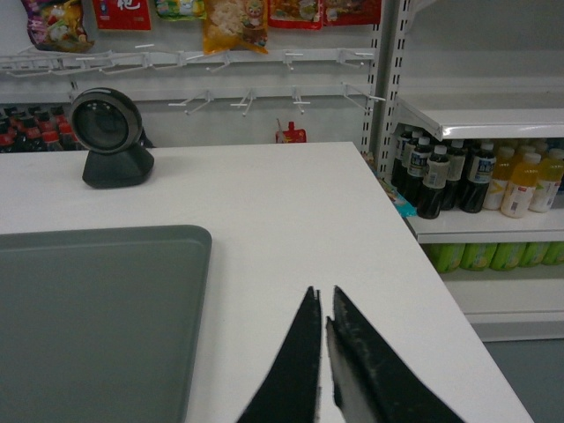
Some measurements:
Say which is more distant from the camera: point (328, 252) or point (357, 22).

Point (357, 22)

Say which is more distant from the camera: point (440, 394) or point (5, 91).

Point (5, 91)

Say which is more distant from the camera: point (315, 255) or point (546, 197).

Point (546, 197)

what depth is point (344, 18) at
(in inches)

Approx. 39.3 in

